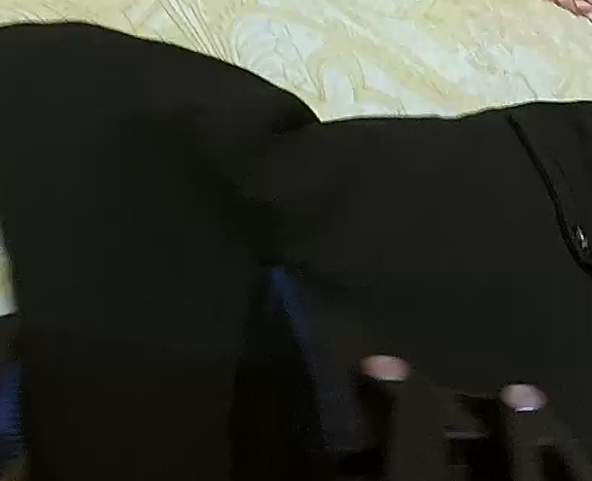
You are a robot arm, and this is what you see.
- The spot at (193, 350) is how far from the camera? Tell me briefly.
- Roughly 11cm.
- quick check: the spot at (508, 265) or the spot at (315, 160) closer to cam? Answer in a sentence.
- The nearer one is the spot at (315, 160).
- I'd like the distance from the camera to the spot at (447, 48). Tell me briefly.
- Depth: 26cm.
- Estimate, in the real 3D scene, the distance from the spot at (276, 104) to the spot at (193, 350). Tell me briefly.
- Estimated: 8cm.
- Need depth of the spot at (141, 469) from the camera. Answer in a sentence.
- Its depth is about 10cm.
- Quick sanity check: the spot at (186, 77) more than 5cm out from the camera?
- yes
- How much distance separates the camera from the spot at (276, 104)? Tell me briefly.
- Close to 14cm.
